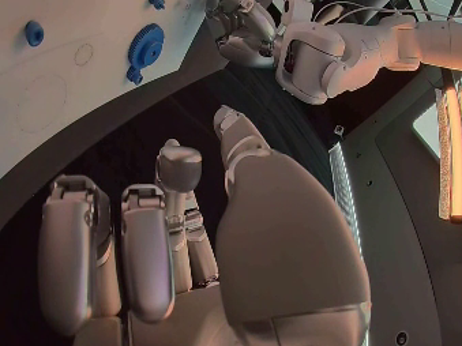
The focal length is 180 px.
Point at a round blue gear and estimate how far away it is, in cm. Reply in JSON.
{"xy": [146, 45], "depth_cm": 21.4}
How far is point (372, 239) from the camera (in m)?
1.22
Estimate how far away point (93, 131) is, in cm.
26.6
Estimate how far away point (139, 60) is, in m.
0.23
